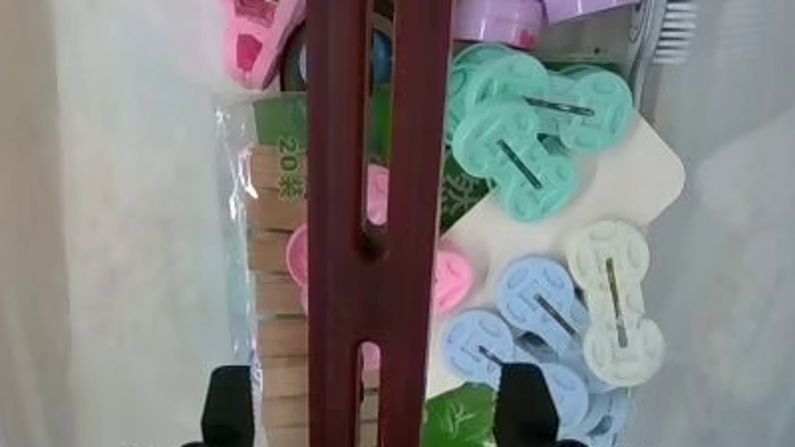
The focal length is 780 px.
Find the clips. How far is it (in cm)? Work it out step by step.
Position in the image: (535, 134)
Endpoints: (515, 216), (549, 67)
Apparent span = √((549 − 515)² + (216 − 67)²) = 153 px
True span ≈ 4.5 cm
Depth = focal length × true span ÷ apparent span = 780 × 4.5 ÷ 153 = 22.9 cm
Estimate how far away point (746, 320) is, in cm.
27.7
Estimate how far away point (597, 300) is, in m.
0.254
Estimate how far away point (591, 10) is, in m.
0.230
